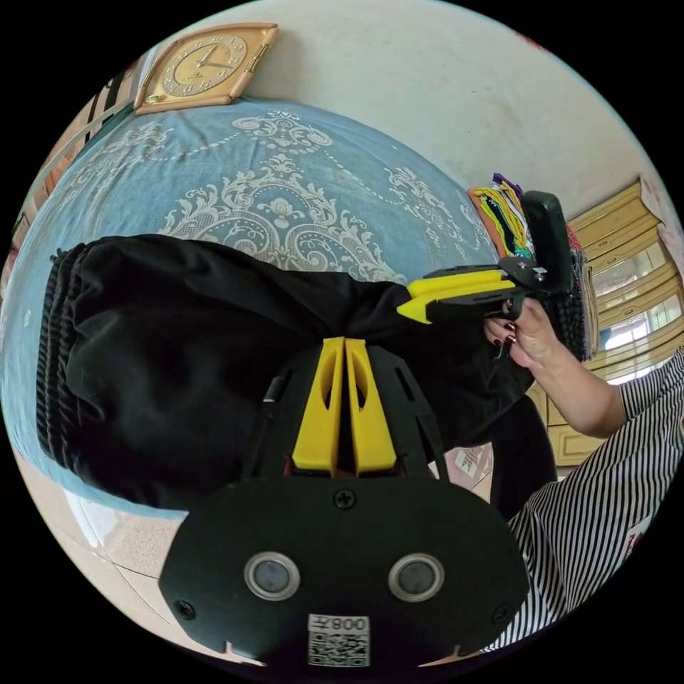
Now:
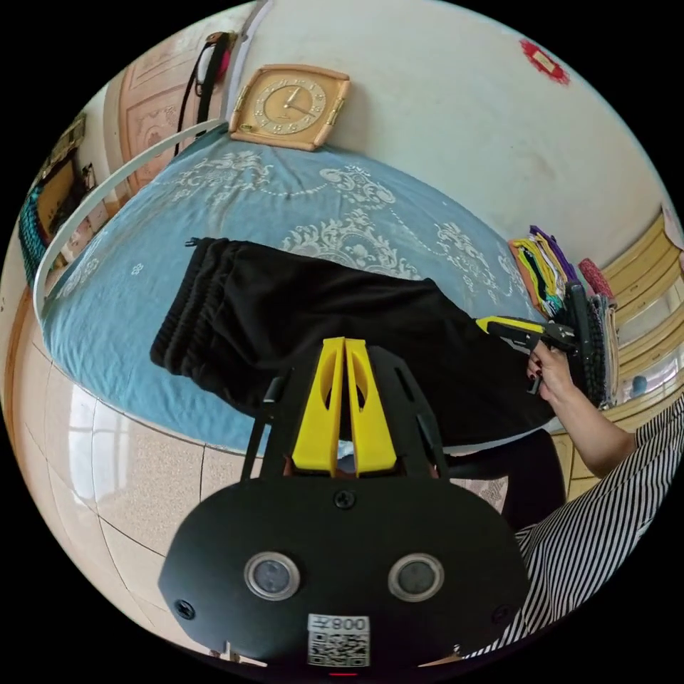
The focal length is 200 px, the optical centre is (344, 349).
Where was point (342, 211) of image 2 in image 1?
[256, 159]
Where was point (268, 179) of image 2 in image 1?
[164, 144]
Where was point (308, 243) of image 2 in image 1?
[201, 210]
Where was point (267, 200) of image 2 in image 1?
[155, 169]
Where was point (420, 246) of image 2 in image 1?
[368, 193]
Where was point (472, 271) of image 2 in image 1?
[435, 223]
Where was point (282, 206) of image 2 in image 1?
[172, 171]
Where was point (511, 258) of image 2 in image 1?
[472, 207]
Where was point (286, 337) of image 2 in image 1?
[163, 384]
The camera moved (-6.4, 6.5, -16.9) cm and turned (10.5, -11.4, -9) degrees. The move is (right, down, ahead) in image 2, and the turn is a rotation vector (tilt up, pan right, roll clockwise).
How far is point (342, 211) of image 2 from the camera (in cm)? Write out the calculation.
Same point in image 1: (256, 159)
Lens distortion: too large to triangulate
Estimated depth: about 62.3 cm
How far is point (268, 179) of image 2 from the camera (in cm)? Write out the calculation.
Same point in image 1: (164, 144)
Lens distortion: too large to triangulate
Estimated depth: about 58.5 cm
